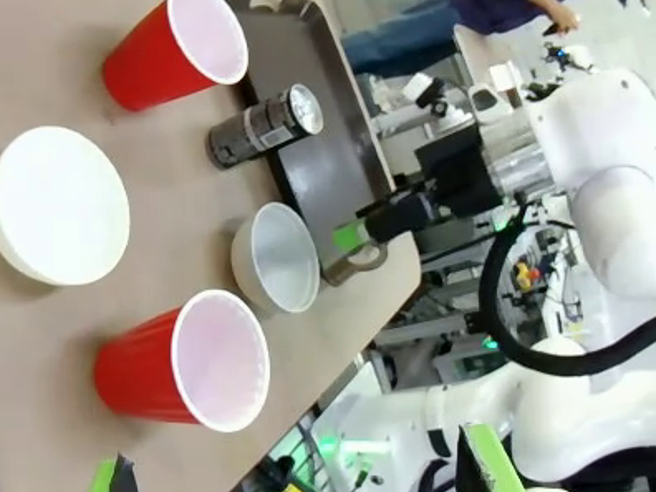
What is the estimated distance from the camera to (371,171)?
0.932 metres

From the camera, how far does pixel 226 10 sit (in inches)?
20.07

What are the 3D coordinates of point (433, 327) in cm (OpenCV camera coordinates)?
(52.0, 39.8, 291.3)

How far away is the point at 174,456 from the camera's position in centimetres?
47.0

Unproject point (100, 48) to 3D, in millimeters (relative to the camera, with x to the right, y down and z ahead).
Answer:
(-206, -181, 502)

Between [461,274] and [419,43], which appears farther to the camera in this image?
[461,274]

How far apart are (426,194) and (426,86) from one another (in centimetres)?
10.5

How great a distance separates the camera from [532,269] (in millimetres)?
2541

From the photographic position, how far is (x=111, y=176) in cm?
42.1

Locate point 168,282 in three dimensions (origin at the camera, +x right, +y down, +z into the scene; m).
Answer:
(-0.140, 0.033, 0.514)

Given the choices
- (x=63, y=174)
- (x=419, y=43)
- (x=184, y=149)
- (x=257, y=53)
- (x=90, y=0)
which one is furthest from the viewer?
(x=419, y=43)

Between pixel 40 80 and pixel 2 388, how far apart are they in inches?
9.75

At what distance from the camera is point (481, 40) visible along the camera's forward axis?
90.15 inches

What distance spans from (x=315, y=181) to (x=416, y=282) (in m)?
0.305

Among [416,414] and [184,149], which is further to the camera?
[416,414]

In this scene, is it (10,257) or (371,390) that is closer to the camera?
(10,257)

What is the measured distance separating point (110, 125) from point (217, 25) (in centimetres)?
13.2

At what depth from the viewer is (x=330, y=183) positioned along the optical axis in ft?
2.677

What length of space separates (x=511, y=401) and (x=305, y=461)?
1.003 feet

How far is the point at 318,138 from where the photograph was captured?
0.817 m

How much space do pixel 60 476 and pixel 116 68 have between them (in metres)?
0.339

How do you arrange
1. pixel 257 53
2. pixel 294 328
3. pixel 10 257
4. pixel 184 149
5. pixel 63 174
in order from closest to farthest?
1. pixel 10 257
2. pixel 63 174
3. pixel 184 149
4. pixel 294 328
5. pixel 257 53

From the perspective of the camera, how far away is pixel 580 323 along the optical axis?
2.462 metres
